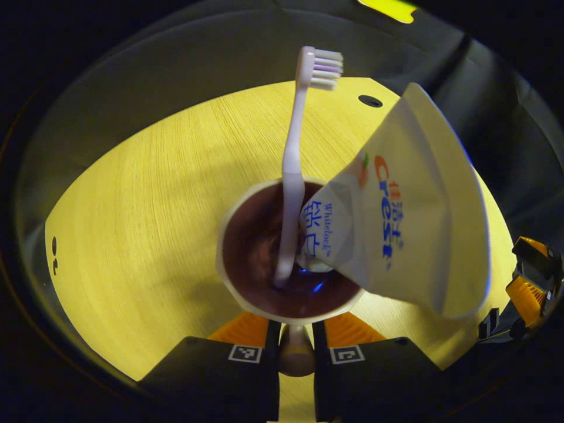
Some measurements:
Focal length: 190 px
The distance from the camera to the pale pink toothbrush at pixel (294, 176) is three inches.
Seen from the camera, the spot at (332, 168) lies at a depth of nine inches.
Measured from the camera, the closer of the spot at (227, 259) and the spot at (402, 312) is the spot at (227, 259).
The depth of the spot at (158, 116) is ten inches.
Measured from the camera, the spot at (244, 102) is ten inches away.
